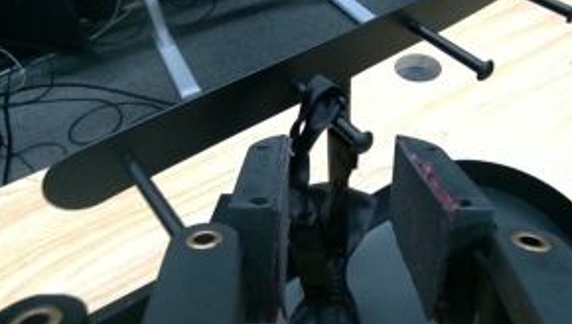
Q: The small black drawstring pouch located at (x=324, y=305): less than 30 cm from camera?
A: yes
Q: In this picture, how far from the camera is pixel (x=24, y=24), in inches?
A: Its depth is about 57.1 in.
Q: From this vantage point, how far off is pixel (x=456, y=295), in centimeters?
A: Roughly 7.7 cm.
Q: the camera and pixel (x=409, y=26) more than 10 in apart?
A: no
